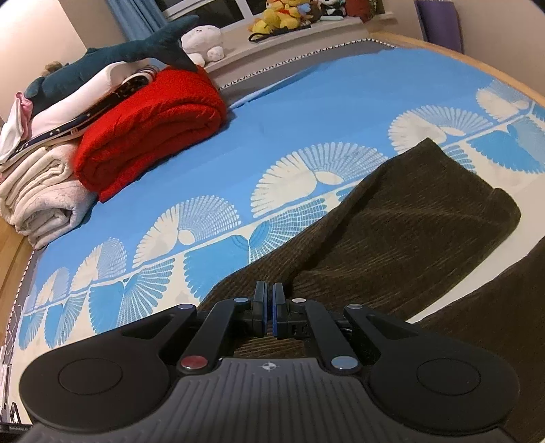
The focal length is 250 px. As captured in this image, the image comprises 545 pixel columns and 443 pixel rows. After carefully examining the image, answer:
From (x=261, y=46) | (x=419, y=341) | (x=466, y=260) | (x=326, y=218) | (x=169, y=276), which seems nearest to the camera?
(x=419, y=341)

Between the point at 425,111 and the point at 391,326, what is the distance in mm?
597

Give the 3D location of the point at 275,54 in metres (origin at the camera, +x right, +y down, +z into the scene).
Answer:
(0.022, -0.837, 1.009)

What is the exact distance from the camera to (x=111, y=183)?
78.1 centimetres

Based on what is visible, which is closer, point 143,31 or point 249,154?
point 249,154

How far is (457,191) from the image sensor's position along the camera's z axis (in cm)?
32.1

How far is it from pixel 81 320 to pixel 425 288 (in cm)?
68.7

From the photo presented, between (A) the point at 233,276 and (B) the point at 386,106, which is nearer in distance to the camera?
(A) the point at 233,276

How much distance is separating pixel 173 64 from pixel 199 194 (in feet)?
1.859

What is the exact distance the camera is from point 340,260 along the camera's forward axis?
0.322 metres

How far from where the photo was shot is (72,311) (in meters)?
0.496

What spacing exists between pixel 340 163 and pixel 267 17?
3.841ft

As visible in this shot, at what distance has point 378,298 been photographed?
274 millimetres

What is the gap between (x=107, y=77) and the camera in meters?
0.596

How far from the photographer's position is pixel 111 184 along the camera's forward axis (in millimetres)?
782

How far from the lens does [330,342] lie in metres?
0.067

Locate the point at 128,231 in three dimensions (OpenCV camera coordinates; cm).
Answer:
(-38.0, 0.5, 60.7)

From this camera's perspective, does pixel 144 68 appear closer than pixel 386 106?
No

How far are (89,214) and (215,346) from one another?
3.375ft

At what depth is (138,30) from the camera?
3.694ft

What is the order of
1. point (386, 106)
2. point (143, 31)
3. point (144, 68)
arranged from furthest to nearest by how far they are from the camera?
point (143, 31)
point (144, 68)
point (386, 106)

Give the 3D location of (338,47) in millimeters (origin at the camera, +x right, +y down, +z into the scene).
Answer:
(331, -881, 972)
